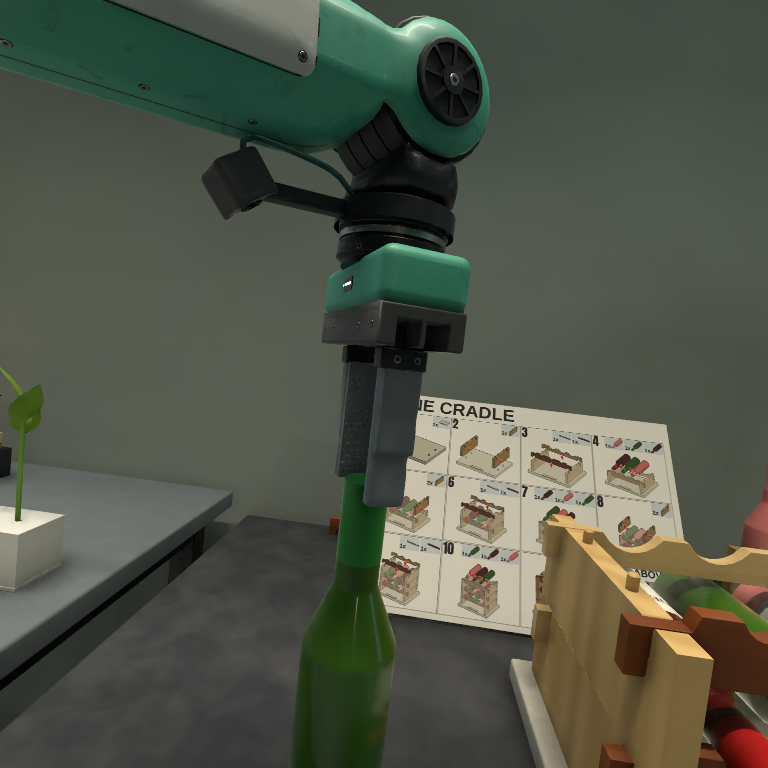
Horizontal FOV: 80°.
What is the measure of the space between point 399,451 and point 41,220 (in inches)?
39.49

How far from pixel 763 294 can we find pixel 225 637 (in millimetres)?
982

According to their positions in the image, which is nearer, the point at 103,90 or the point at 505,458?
the point at 103,90

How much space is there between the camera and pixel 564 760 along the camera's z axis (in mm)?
354

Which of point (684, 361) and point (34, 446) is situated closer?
point (684, 361)

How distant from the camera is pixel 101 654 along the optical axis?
1.445ft

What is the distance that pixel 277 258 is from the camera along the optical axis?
856 mm

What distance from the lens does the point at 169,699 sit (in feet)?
1.296

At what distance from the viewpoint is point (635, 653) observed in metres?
0.259

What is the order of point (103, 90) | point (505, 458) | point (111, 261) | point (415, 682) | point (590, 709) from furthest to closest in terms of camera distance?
1. point (111, 261)
2. point (505, 458)
3. point (415, 682)
4. point (590, 709)
5. point (103, 90)

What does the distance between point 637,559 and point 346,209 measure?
0.393 meters

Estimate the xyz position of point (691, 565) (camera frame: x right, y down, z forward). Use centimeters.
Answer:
(27.6, 16.3, 40.9)

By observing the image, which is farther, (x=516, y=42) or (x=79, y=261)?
(x=79, y=261)

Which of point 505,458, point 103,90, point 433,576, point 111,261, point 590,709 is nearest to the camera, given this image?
point 103,90

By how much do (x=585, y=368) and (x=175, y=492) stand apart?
2.506ft

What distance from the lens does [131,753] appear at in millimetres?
340

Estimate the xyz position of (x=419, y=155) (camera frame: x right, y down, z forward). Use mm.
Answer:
(18, -115, 229)

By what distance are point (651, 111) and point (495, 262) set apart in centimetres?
36.9

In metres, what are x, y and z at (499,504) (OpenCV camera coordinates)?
(0.157, 0.163, 0.618)

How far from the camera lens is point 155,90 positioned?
190 millimetres

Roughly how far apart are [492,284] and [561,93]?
0.353 meters

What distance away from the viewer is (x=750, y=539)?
632mm

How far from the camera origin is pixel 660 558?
0.411 m
